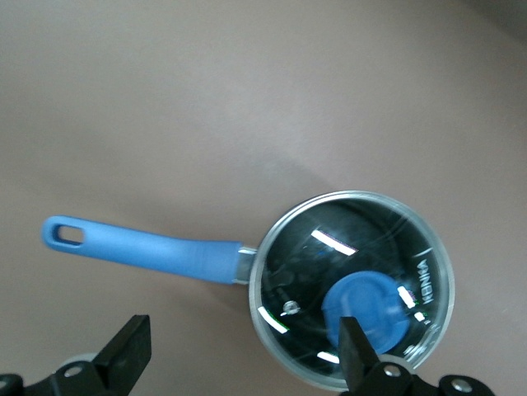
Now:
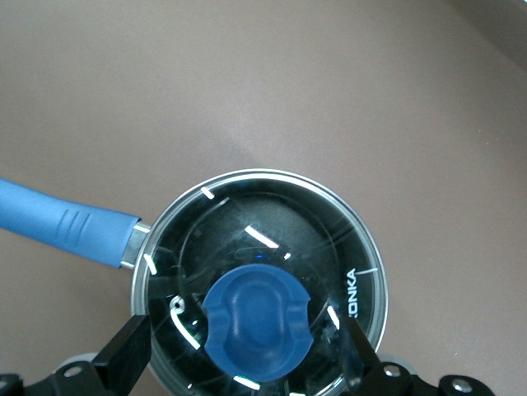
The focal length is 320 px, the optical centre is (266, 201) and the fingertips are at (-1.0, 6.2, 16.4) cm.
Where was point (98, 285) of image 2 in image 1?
[200, 296]
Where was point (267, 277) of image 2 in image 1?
[367, 281]
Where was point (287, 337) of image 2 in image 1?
[387, 321]
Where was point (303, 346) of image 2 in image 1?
[401, 326]
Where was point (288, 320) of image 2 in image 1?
[386, 309]
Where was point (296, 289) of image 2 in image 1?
[388, 286]
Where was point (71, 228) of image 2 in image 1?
[196, 261]
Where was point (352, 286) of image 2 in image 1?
[424, 274]
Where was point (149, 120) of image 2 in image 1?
[218, 153]
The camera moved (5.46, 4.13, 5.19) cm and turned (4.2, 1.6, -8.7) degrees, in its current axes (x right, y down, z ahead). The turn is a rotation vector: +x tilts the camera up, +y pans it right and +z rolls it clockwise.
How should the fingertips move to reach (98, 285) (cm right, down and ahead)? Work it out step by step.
In image 1: (200, 296)
Lens distortion: small
With the camera's turn undone = (200, 296) rotated by (-4.2, -1.6, 8.7) degrees = (173, 311)
Disparity in x = 173 - 98 = 75 px
Pixels from centre = 173 - 266 = -93 px
Depth = (focal length * move right - pixels from centre * move ahead) / disparity = (320 * 5.46 - (-93) * 5.19) / 75 = (1747.2 - (-482.67)) / 75 = 2229.87 / 75 = 29.7 cm
Right of the camera = (x - centre x) * depth / focal length = (98 - 266) * 29.7 / 320 = -15.6 cm
Down from the camera = (y - centre y) * depth / focal length = (285 - 201) * 29.7 / 320 = 7.8 cm
Offset = (right, down, depth) - fingertips = (-15.6, 7.8, 29.7) - (-1.0, 6.2, 16.4) = (-14.6, 1.6, 13.3) cm
Between the fingers? no
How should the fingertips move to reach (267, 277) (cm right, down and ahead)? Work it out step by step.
In image 1: (367, 281)
Lens distortion: small
With the camera's turn undone = (367, 281) rotated by (-4.2, -1.6, 8.7) degrees = (344, 320)
Disparity in x = 344 - 267 = 77 px
Pixels from centre = 344 - 266 = 78 px
Depth = (focal length * move right - pixels from centre * move ahead) / disparity = (320 * 5.46 - 78 * 5.19) / 77 = (1747.2 - 404.82) / 77 = 1342.38 / 77 = 17.4 cm
Right of the camera = (x - centre x) * depth / focal length = (267 - 266) * 17.4 / 320 = 0.1 cm
Down from the camera = (y - centre y) * depth / focal length = (277 - 201) * 17.4 / 320 = 4.1 cm
Offset = (right, down, depth) - fingertips = (0.1, 4.1, 17.4) - (-1.0, 6.2, 16.4) = (1.1, -2.1, 1.0) cm
Between the fingers? no
